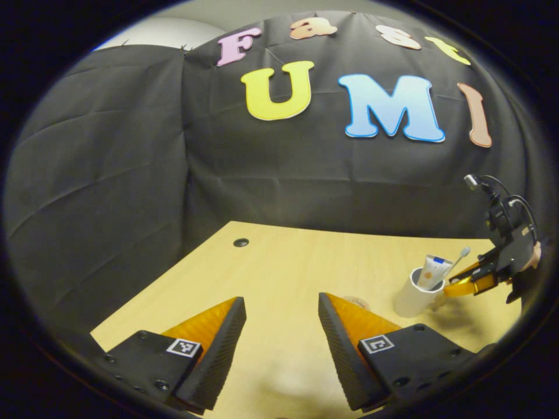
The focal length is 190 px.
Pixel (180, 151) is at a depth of 36.5 in.
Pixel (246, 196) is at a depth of 34.7 in.
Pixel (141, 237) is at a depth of 29.9 in.
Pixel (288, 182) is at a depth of 30.8 in.
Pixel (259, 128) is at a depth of 29.1 in.
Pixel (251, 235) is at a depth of 29.0 in.
